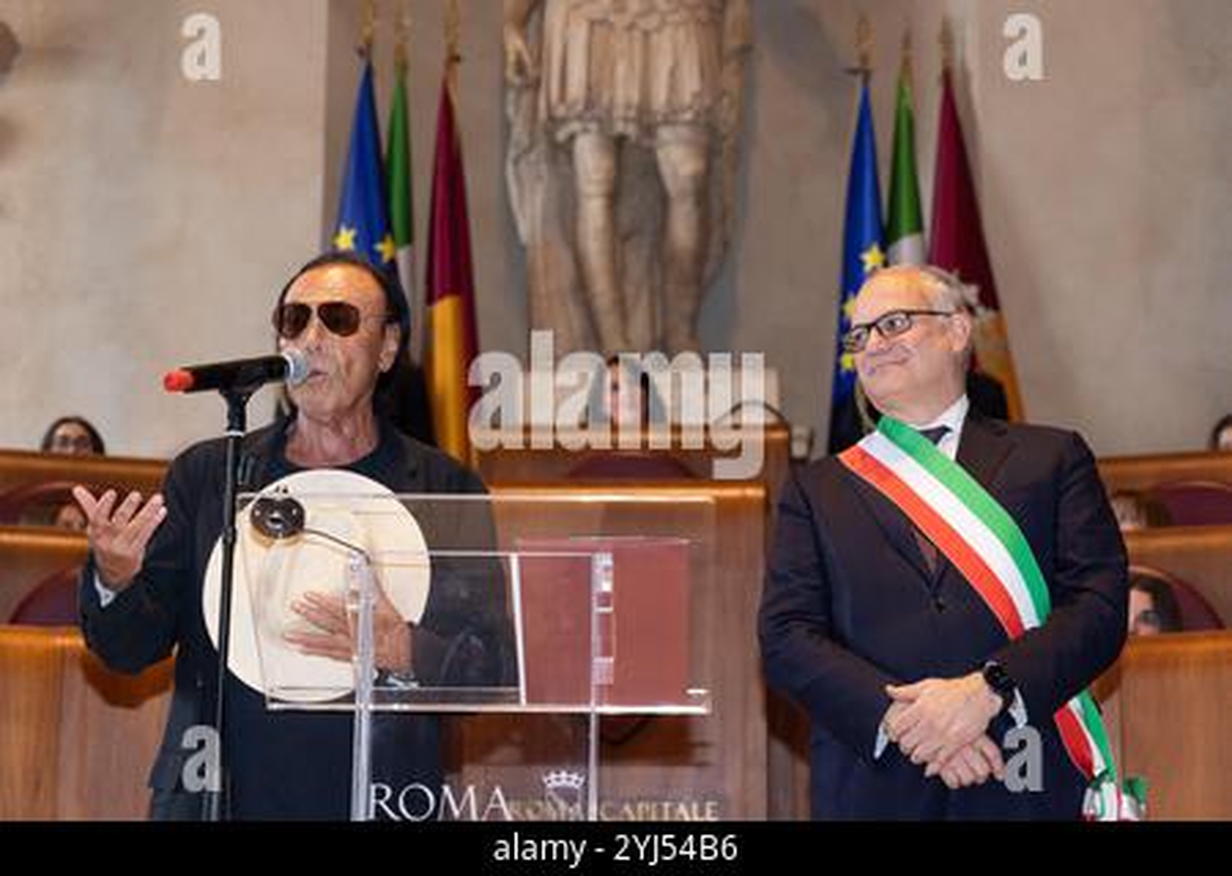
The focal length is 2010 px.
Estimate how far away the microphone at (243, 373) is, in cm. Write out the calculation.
Edges: (163, 384), (306, 365)
Real size across the line of sight ~ 16.9 cm
Size in pixels = sqrt((306 - 163)**2 + (384 - 365)**2) = 144 px
Depth = focal length * real size / size in pixels = 2010 * 16.9 / 144 = 235.9 cm
